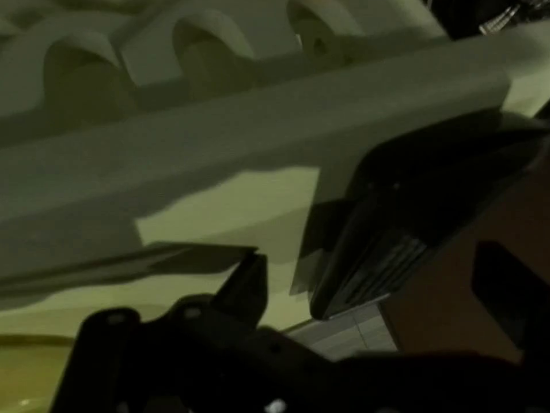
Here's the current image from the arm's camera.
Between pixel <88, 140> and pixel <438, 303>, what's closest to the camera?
Pixel <88, 140>

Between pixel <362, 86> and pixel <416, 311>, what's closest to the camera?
Pixel <362, 86>

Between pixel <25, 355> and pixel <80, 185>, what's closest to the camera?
Pixel <80, 185>

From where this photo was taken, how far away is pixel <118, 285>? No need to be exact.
0.14 m

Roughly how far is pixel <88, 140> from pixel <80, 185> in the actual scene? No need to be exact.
0.01 m

